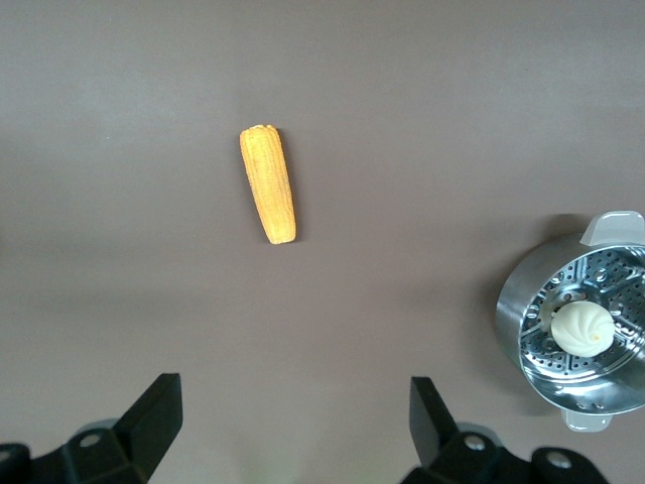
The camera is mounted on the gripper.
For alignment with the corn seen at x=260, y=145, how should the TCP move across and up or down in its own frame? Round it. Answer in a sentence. The sideways and vertical offset from the gripper's axis to the corn seen at x=260, y=145 is 7 cm to the left and 14 cm up.
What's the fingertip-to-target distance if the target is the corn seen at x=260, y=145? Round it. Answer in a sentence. The corn seen at x=260, y=145 lies roughly 37 cm from the fingertips.
